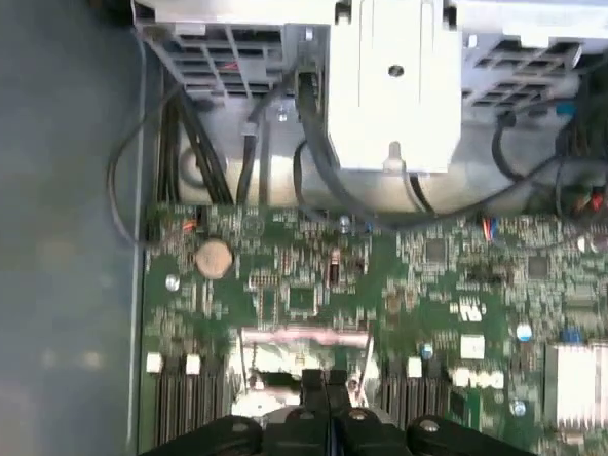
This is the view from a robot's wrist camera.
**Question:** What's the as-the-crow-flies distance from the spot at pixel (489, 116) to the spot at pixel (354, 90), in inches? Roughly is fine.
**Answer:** 5

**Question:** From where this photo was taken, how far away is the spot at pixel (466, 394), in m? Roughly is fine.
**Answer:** 0.20

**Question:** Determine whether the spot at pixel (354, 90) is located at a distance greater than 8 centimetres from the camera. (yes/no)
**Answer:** Yes

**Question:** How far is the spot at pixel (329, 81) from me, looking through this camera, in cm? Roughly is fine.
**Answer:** 15

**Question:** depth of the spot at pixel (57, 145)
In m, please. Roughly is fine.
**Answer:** 0.14

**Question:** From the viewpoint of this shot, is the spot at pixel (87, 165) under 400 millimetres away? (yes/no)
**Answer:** Yes

